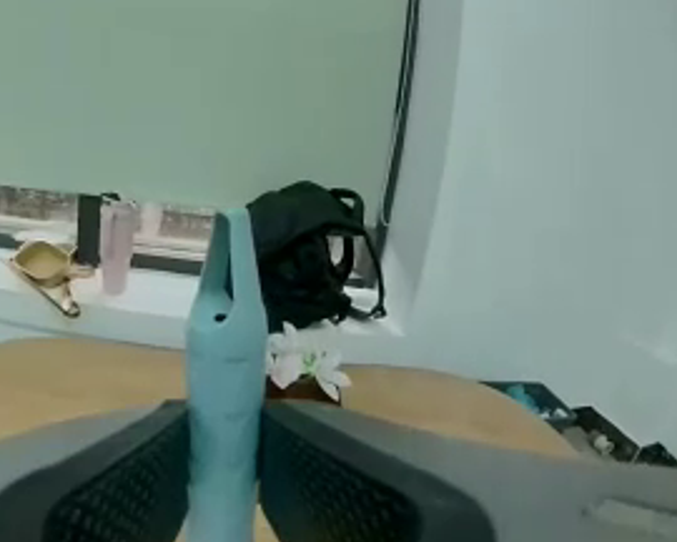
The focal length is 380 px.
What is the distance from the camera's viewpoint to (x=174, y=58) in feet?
2.781

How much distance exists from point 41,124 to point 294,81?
741mm

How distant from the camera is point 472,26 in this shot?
2.808ft

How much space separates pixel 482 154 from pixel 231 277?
3.286 ft

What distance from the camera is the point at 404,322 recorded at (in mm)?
1080

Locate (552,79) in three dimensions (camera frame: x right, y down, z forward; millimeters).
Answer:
(619, -495, 968)

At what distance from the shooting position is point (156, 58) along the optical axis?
83.2cm

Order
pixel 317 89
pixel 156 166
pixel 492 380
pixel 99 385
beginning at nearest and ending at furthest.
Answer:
pixel 99 385 → pixel 156 166 → pixel 317 89 → pixel 492 380

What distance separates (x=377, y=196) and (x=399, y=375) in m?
0.605

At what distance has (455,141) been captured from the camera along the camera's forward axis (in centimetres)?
93.2

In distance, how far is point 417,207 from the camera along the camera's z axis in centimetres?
105.7

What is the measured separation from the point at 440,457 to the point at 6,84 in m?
1.244

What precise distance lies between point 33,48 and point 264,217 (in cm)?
81.9

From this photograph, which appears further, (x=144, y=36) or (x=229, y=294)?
(x=144, y=36)

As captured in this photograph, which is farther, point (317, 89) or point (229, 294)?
point (317, 89)

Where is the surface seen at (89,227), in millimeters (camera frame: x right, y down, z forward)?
(-705, -115, 918)

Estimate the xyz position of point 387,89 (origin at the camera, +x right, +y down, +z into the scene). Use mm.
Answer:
(166, -528, 1077)

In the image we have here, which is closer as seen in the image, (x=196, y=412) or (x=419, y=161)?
(x=196, y=412)

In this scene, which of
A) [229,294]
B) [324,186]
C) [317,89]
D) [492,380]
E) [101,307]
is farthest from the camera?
[492,380]

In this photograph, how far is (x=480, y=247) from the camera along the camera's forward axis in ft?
3.434

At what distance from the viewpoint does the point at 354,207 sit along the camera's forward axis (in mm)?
969

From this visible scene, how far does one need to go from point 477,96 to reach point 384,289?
1.824 feet

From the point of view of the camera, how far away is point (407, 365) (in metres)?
1.102
